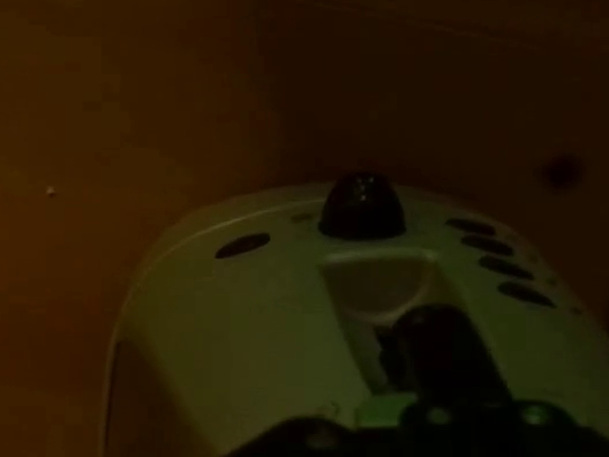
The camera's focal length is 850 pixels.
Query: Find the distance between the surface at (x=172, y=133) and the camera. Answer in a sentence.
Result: It's roughly 12 inches from the lens.
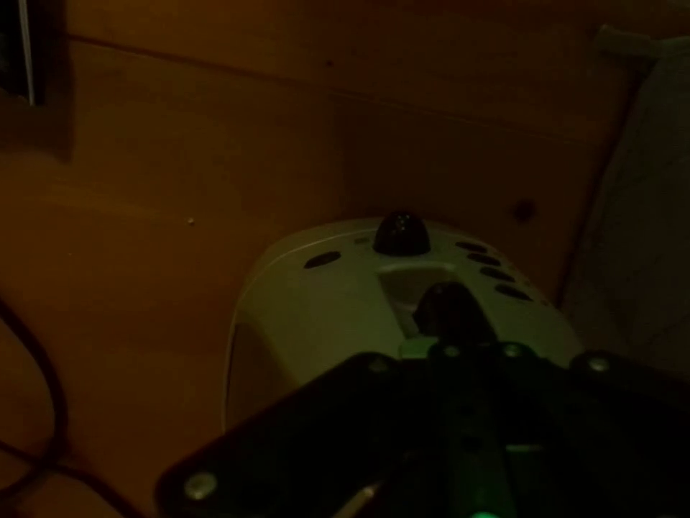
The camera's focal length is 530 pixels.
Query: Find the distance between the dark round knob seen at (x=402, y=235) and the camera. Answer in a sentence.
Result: It's roughly 9 inches from the lens.
